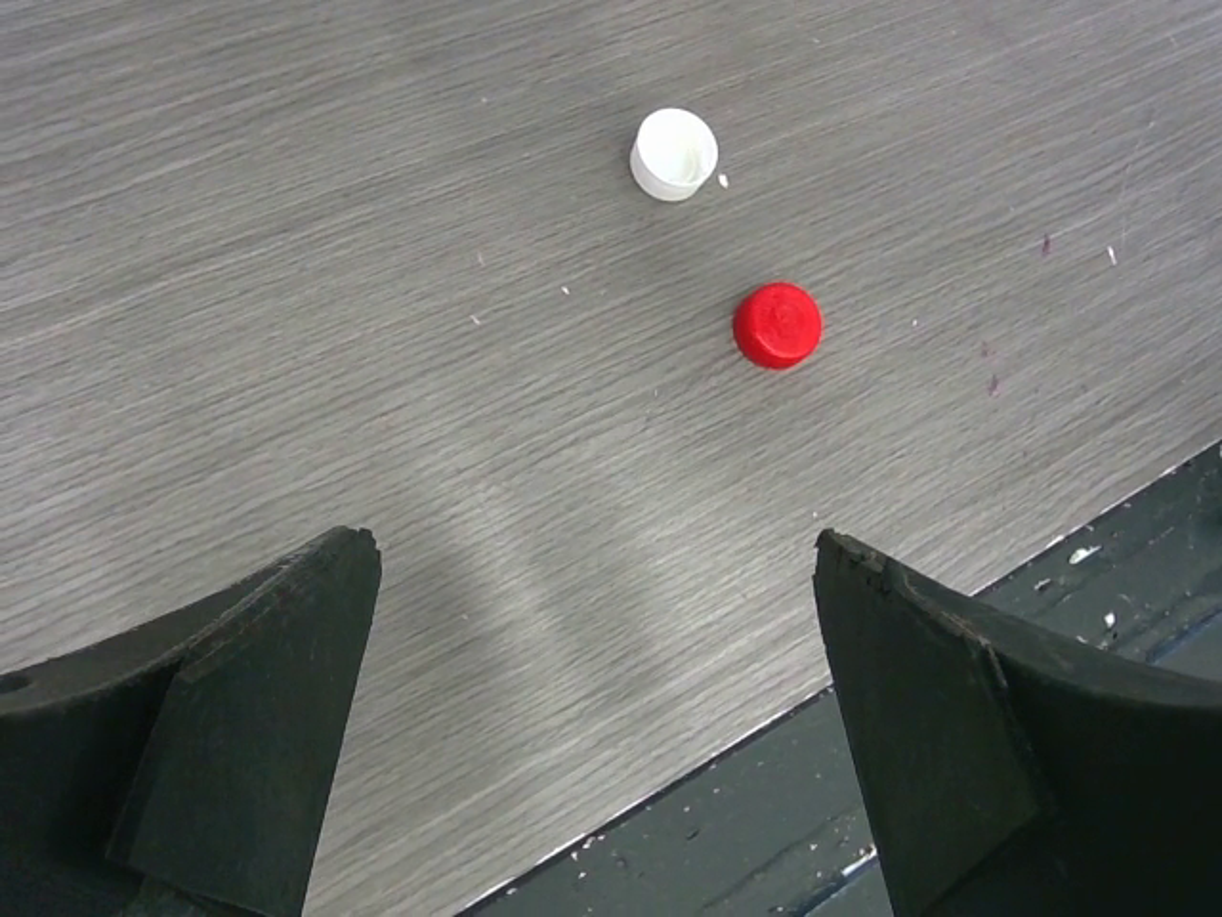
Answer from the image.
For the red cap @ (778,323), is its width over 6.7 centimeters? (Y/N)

N

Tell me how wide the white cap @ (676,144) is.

Approx. 3.4 centimeters

